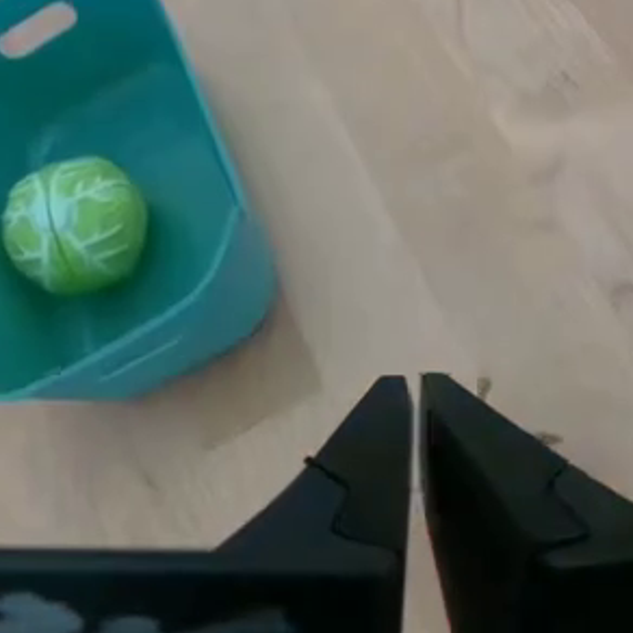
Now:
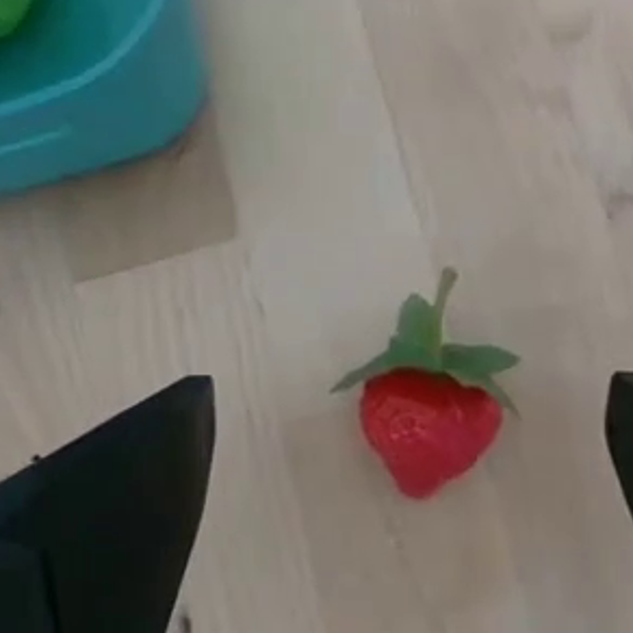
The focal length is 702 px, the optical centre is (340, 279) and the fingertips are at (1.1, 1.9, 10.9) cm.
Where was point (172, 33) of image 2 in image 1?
[240, 255]
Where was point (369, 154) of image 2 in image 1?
[411, 302]
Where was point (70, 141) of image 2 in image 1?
[185, 344]
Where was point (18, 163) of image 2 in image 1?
[152, 368]
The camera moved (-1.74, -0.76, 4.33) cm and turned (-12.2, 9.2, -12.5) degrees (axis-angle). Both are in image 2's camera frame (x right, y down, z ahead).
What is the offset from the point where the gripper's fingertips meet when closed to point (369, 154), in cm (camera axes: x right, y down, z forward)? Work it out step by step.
In image 1: (411, 302)
Lens distortion: small
Without the rotation = (411, 302) rotated by (12.2, -9.2, 12.5) degrees = (308, 155)
Parallax in x = 308 - 369 = -61 px
Pixels from centre = 308 - 340 = -32 px
Depth = (focal length · move right - pixels from centre · move ahead) / parallax = (702 · (-1.74) - (-32) · 4.33) / (-61) = (-1221.48 - (-138.56)) / (-61) = -1082.92 / (-61) = 17.8 cm
Right of the camera = (x - centre x) · depth / focal length = (369 - 340) · 17.8 / 702 = 0.7 cm
Down from the camera = (y - centre y) · depth / focal length = (154 - 279) · 17.8 / 702 = -3.2 cm
From the fingertips = (right, down, depth) - fingertips = (0.7, -3.2, 17.8) - (1.1, 1.9, 10.9) = (-0.4, -5.1, 6.9) cm
Between the fingers? no
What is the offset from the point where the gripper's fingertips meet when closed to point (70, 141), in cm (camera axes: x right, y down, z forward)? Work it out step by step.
In image 1: (185, 344)
Lens distortion: small
Without the rotation = (185, 344) rotated by (12.2, -9.2, 12.5) degrees = (66, 144)
Parallax in x = 66 - 70 = -4 px, too small to triangulate
Depth ≈ 15.2 cm
Right of the camera = (x - centre x) · depth / focal length = (70 - 340) · 15.2 / 702 = -5.8 cm
Down from the camera = (y - centre y) · depth / focal length = (141 - 279) · 15.2 / 702 = -3.0 cm
From the fingertips = (right, down, depth) - fingertips = (-5.8, -3.0, 15.2) - (1.1, 1.9, 10.9) = (-6.9, -4.9, 4.3) cm
Between the fingers? no
